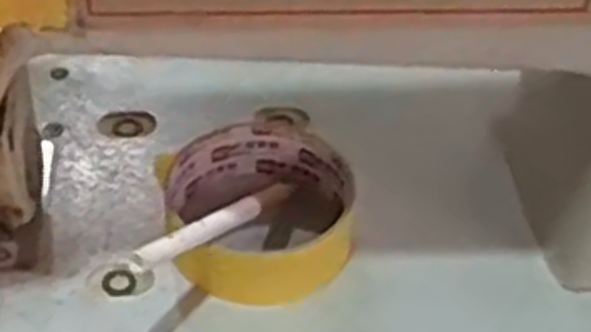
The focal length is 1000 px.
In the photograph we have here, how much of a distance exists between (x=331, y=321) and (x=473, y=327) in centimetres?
5.8

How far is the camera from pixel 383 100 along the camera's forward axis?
50.3 cm

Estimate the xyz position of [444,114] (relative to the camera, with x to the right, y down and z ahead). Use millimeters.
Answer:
(73, -25, 495)

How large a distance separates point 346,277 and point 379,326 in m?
0.028

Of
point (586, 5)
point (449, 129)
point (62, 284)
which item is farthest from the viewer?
point (449, 129)

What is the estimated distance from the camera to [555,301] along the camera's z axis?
420 mm

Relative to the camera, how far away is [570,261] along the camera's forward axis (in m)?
0.417

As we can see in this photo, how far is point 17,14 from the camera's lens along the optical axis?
0.312m

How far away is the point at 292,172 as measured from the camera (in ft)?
1.517

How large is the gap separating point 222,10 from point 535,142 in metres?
0.192

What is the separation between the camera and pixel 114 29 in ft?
1.064

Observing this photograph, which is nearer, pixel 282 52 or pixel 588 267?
pixel 282 52

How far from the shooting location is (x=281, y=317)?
0.407m

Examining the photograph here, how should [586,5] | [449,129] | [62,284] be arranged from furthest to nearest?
1. [449,129]
2. [62,284]
3. [586,5]

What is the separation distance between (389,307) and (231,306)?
0.065 m

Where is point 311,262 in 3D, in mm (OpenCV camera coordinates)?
(7, 42, 430)

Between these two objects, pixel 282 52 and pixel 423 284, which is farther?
pixel 423 284

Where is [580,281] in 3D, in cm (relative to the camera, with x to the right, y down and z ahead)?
(11.8, 4.8, 42.1)

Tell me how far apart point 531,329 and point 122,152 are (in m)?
0.205

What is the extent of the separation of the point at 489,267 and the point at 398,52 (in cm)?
13.3

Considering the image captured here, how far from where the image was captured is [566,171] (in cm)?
42.1

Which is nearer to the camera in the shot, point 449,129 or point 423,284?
point 423,284

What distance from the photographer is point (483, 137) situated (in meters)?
0.487
